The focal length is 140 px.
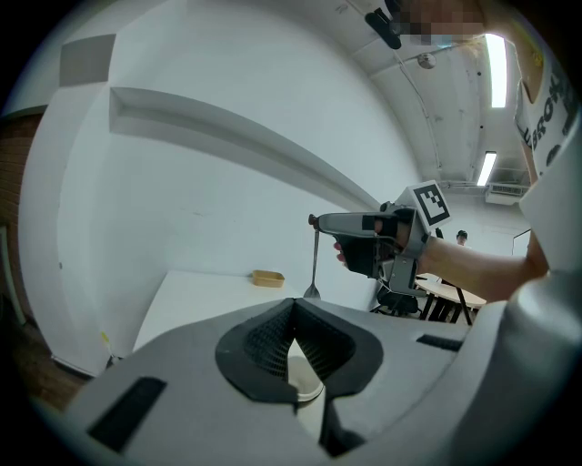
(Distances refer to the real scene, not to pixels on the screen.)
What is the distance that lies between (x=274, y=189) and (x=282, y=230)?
250 millimetres

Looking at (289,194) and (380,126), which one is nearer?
(289,194)

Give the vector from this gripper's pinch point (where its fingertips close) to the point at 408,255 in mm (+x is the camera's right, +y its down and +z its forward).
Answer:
(137, -24, 28)

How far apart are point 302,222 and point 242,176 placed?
0.469m

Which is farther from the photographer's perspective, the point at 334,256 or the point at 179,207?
the point at 334,256

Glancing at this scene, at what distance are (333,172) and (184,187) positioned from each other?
87.9 cm

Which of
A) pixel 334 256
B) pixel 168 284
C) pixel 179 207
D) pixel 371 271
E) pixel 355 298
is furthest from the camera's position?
pixel 355 298

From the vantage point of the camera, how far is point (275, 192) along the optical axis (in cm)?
78.3

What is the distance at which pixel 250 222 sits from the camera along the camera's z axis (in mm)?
726

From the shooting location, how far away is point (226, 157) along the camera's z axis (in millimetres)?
619

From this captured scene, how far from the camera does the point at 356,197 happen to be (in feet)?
4.013

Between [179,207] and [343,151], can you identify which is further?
[343,151]

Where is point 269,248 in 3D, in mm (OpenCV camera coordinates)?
(-128, 102, 802)

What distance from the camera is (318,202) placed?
97.1 cm

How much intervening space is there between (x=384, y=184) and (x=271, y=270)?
1391 mm

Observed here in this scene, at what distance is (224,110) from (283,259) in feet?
2.795

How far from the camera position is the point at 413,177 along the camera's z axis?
2.030 metres

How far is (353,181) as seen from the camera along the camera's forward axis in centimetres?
92.8

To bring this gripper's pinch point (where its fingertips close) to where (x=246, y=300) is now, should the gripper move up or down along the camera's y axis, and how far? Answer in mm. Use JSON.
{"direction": "down", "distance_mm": 227}

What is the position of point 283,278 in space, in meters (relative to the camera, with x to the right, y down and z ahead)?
(-0.044, 0.264, 0.743)

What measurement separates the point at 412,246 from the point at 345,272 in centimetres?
124.3

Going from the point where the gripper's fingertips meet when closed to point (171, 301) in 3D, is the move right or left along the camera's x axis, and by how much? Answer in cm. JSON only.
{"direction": "left", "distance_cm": 40.6}

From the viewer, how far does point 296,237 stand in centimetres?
89.5

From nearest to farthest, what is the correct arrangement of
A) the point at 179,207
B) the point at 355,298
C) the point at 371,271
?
the point at 371,271
the point at 179,207
the point at 355,298

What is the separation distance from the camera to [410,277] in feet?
0.455

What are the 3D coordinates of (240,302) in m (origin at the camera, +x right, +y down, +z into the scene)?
(-0.198, 0.277, 0.484)

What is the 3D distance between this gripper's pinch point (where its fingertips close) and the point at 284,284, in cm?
69.6
